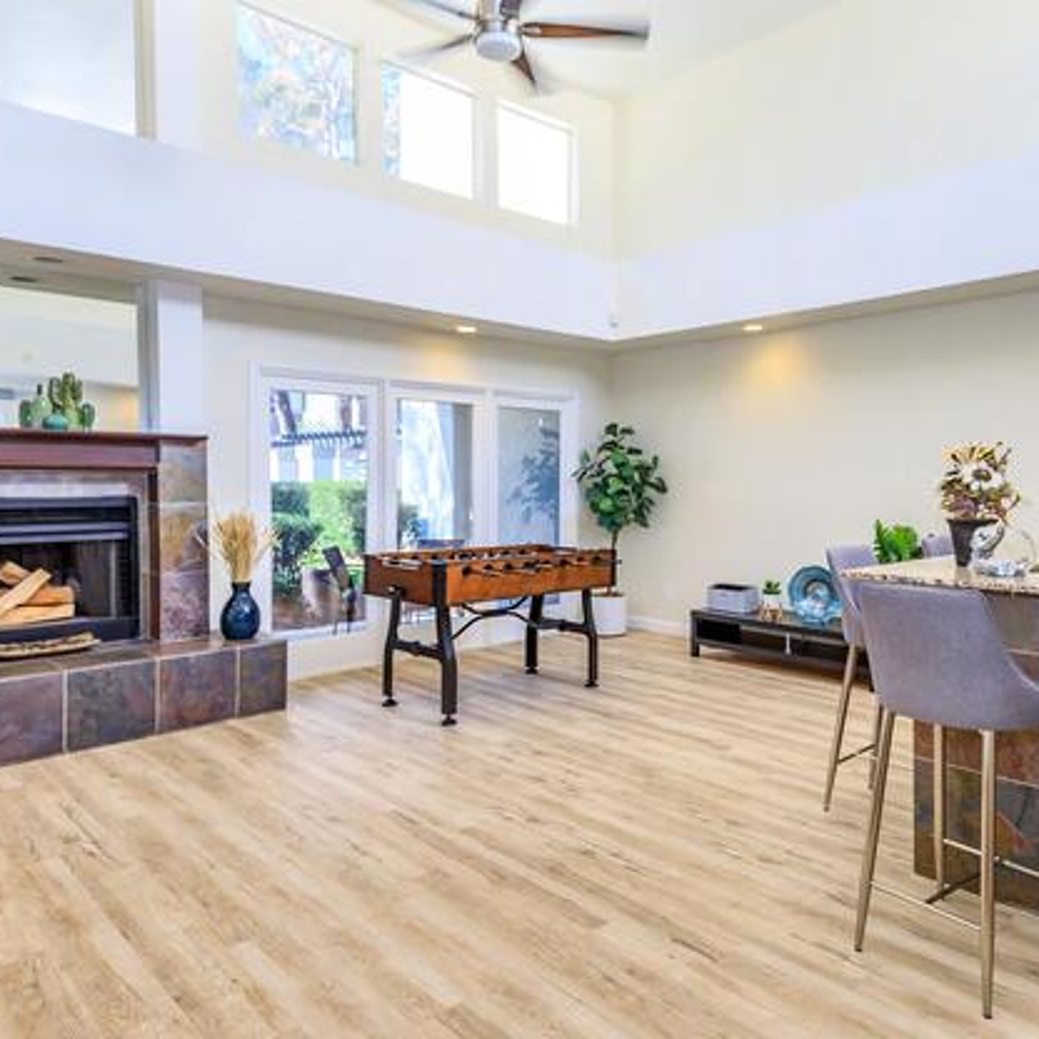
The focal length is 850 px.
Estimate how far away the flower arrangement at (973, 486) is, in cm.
275.2
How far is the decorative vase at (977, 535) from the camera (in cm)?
280.7
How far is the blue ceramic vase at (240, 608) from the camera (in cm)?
493.8
